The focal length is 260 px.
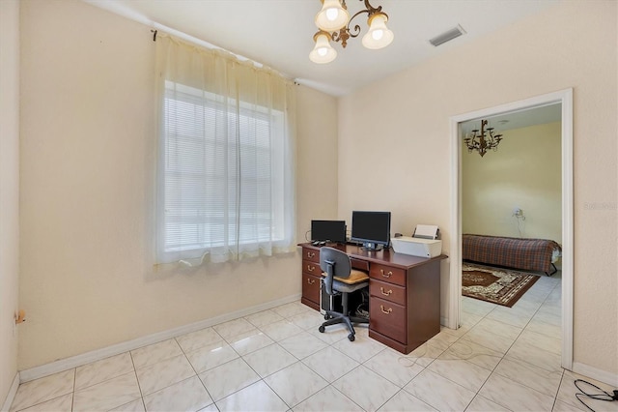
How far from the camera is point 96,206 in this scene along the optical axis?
2117 mm

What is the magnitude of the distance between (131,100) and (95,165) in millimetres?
655

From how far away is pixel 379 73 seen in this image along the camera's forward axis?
3182mm

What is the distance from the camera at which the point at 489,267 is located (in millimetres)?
5000

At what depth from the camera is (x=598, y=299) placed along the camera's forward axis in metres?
1.88

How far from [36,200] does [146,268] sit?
3.01ft

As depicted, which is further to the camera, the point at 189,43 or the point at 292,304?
the point at 292,304

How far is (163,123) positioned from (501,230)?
257 inches

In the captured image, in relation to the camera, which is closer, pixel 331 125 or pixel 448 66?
pixel 448 66

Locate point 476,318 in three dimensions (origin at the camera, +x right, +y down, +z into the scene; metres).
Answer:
(1.87, 1.25, 2.88)

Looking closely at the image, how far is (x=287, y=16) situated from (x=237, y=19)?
1.48 feet

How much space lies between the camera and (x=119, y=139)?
221cm

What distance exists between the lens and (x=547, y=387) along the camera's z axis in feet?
5.92

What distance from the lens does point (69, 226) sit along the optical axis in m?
2.01

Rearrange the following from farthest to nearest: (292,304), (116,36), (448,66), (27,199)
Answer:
(292,304) > (448,66) > (116,36) > (27,199)

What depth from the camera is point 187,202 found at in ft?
8.11

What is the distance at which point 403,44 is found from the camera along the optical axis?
2568 millimetres

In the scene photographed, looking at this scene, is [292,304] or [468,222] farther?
[468,222]

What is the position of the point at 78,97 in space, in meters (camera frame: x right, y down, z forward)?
(-1.83, -0.86, 2.05)

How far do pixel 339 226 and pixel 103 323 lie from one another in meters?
2.50

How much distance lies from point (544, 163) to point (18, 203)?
295 inches

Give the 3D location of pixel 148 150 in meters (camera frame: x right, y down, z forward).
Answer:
(-1.46, -0.51, 2.35)

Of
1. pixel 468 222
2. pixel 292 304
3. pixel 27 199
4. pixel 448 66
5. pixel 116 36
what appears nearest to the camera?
pixel 27 199
